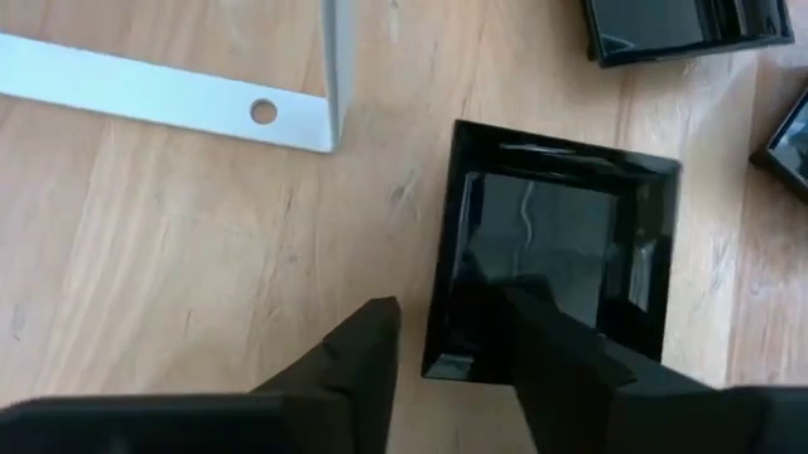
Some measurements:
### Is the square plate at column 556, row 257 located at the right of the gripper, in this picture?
Yes

